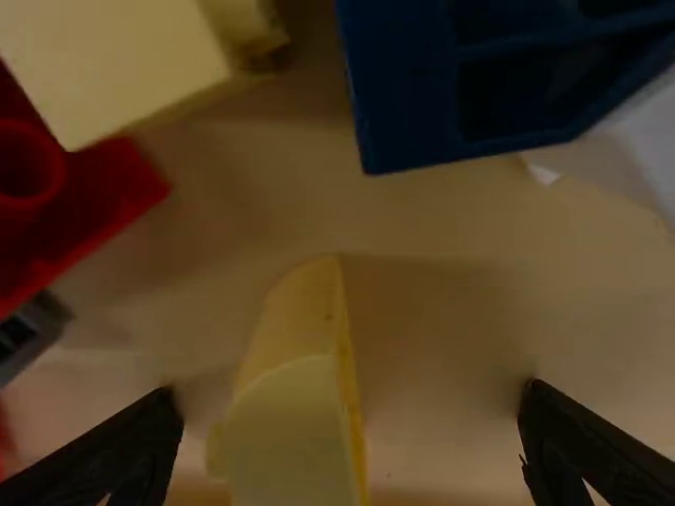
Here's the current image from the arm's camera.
Suppose a fan blew on the cream block at (117, 63) from the side that faces away from the centre of the picture. Which way would it get pushed, right or left? Format: JSON -> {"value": "right"}
If a person looks straight into the lens, is the pale yellow curved block at (296, 423) on their left side relative to the cream block at (117, 63)? Format: JSON -> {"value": "yes"}
With y measured upward from the image's bottom edge, is the y of the dark blue block at (422, 95) less than the y of the pale yellow curved block at (296, 423)? Format: JSON -> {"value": "no"}
Which sits closer to the frame's left border: the dark blue block at (422, 95) or the pale yellow curved block at (296, 423)? Format: JSON -> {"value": "the pale yellow curved block"}
Reading the photo row by row from the bottom, which of the dark blue block at (422, 95) or the pale yellow curved block at (296, 423) would you reach first? Format: JSON -> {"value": "the pale yellow curved block"}
